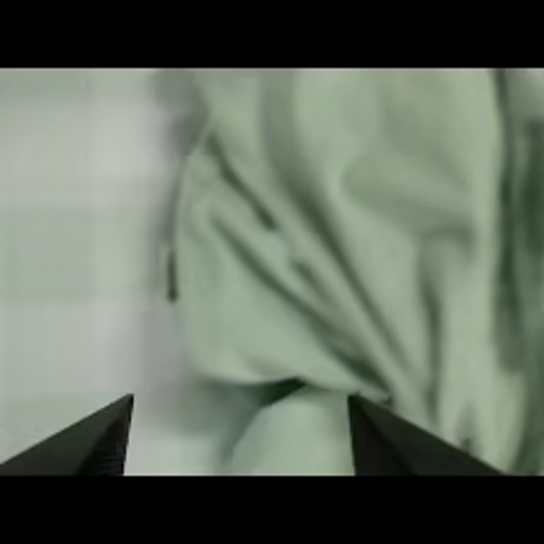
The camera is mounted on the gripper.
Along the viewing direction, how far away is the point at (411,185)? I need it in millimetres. Relative to the camera, the point at (411,185) sits at a depth of 278 mm.
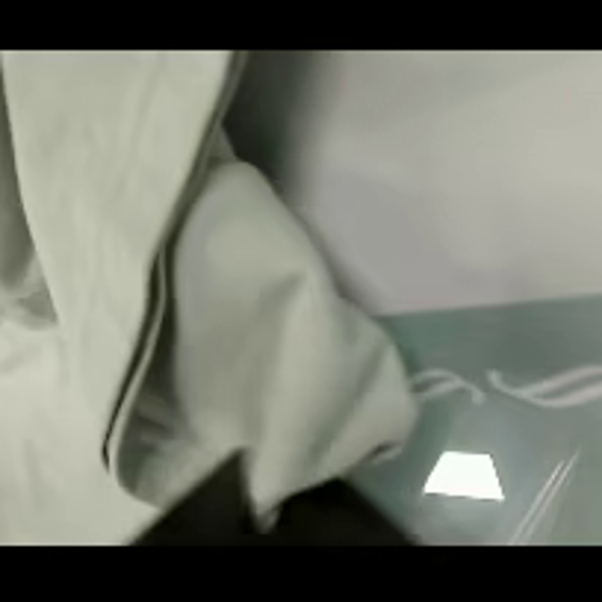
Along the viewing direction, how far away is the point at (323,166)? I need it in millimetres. Relative to the camera, the point at (323,166) sits at a depth of 157 mm.
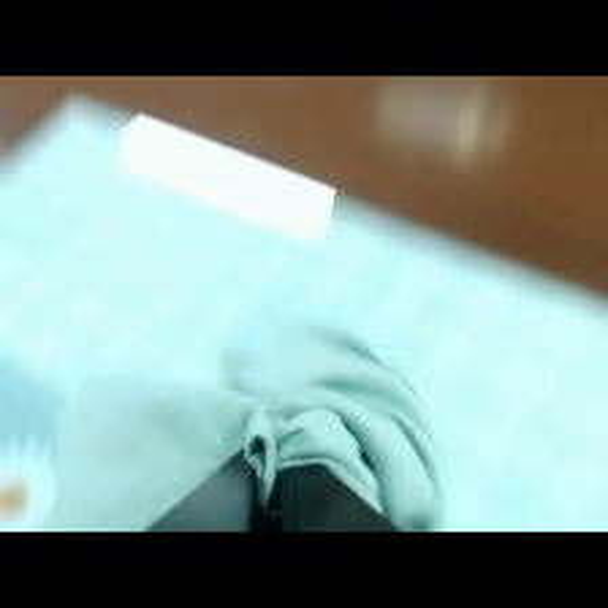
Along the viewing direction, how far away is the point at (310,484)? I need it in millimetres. Relative to the camera, the point at (310,484) sits at a depth of 158 mm.
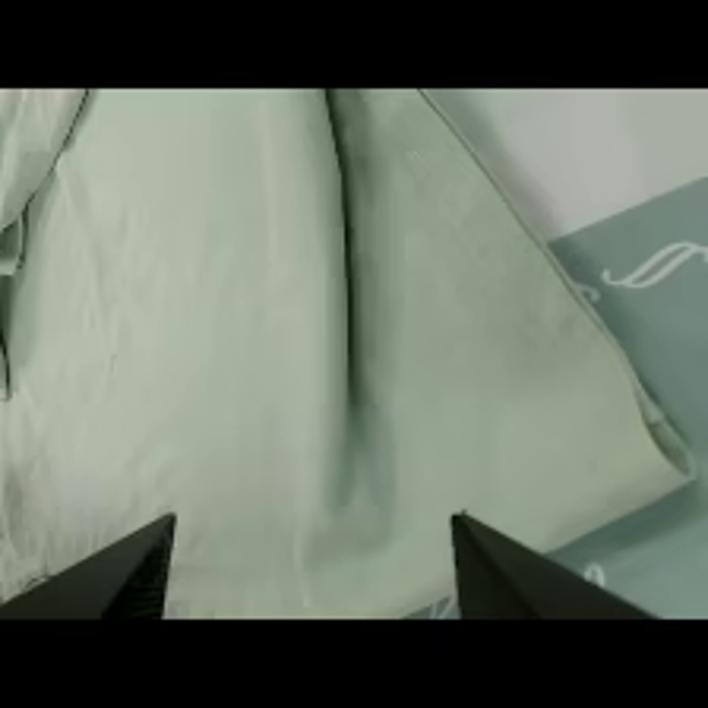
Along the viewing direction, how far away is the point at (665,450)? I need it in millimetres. Relative to the camera, the point at (665,450) sits at a depth of 221 mm.
